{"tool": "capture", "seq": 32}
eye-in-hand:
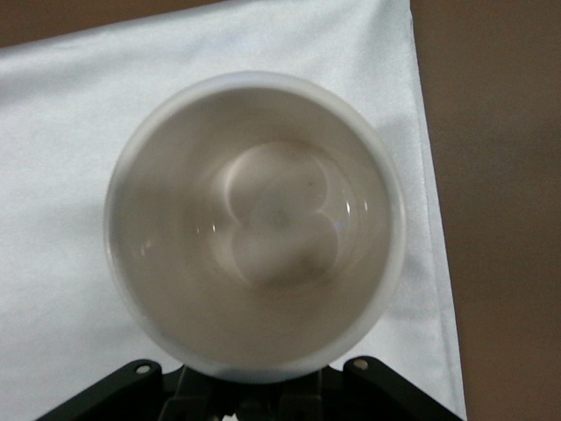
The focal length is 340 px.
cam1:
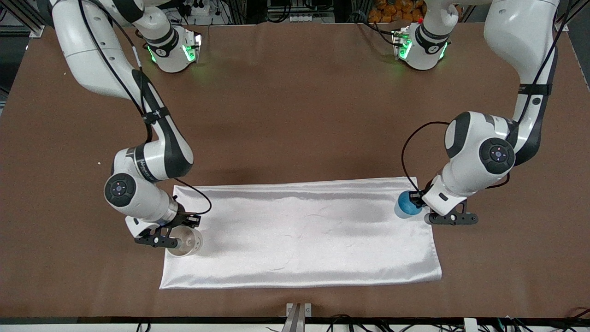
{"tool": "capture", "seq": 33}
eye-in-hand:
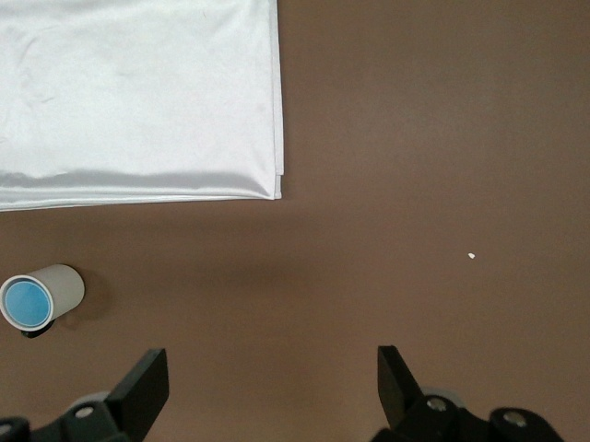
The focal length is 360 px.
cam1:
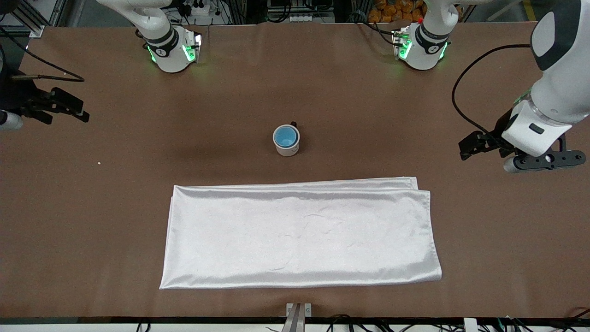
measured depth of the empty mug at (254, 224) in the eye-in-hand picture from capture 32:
0.199 m
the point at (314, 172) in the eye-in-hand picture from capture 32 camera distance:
0.191 m
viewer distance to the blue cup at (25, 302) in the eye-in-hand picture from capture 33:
0.577 m
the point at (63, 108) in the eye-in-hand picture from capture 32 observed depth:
0.246 m
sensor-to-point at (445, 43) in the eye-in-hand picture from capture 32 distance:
0.225 m
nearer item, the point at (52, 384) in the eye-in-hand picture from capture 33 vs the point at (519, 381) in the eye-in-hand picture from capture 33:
The point at (519, 381) in the eye-in-hand picture from capture 33
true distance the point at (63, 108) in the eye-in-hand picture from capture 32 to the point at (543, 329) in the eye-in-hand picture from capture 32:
0.375 m
